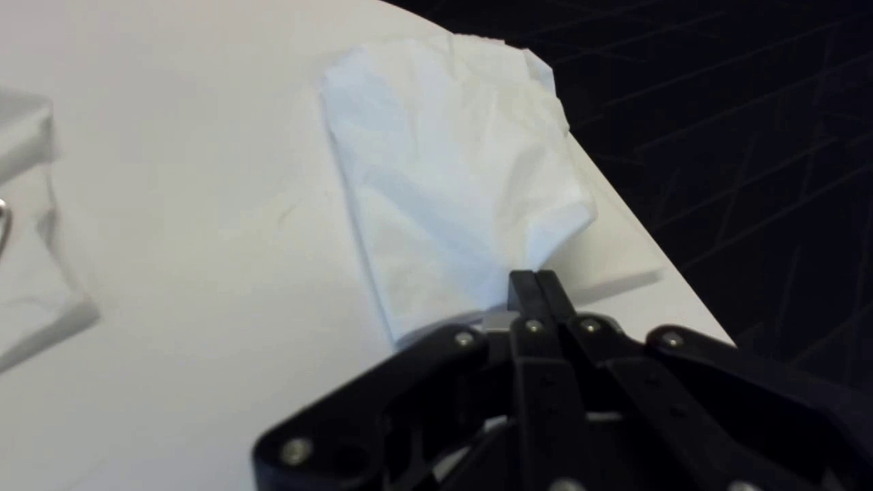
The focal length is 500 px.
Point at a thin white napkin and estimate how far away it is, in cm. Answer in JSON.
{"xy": [436, 164], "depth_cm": 18.0}
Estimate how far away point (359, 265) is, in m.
0.18
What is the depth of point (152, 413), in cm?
14.7
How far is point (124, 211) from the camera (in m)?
0.17
